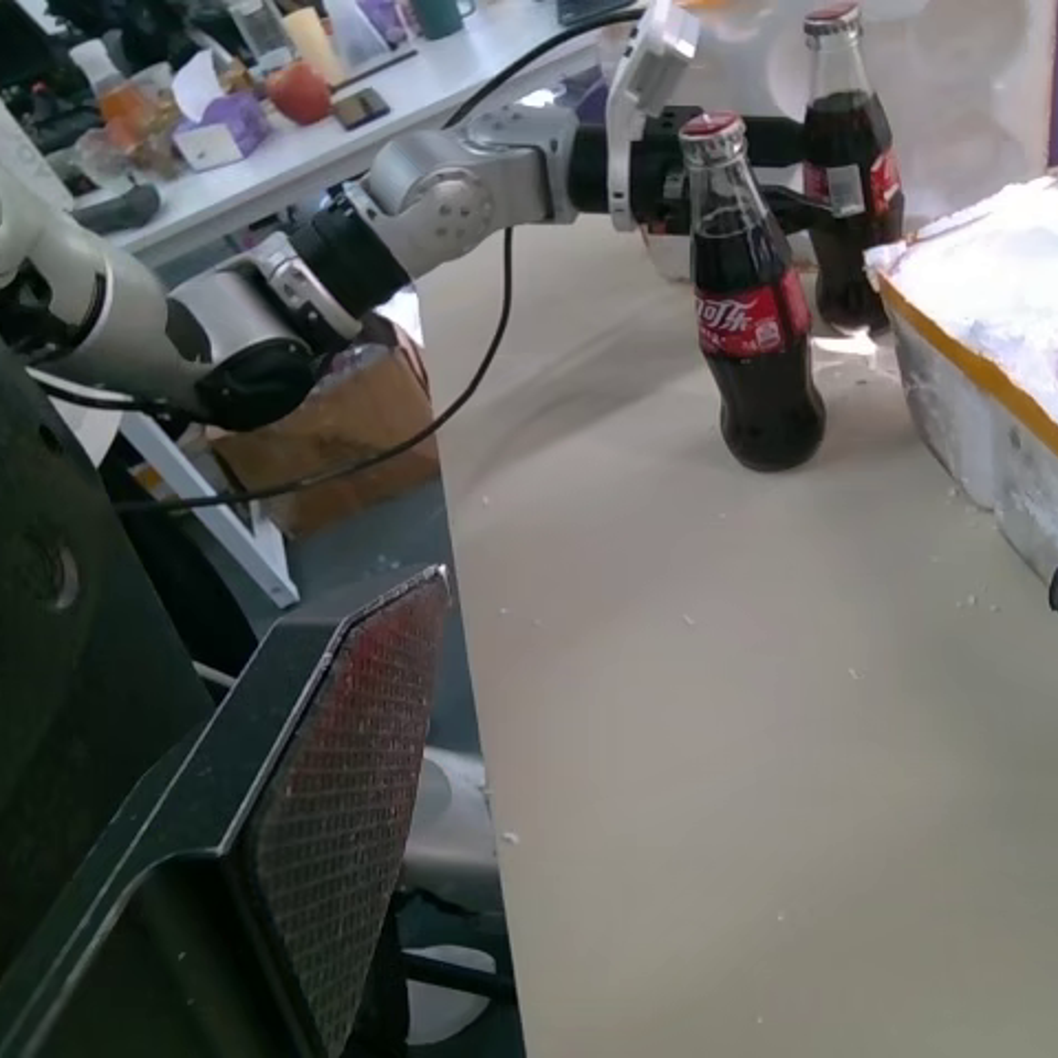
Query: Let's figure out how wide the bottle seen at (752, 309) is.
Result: 5.0cm
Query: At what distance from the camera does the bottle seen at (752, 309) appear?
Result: 39.9cm
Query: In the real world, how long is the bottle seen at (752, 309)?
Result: 17.5cm
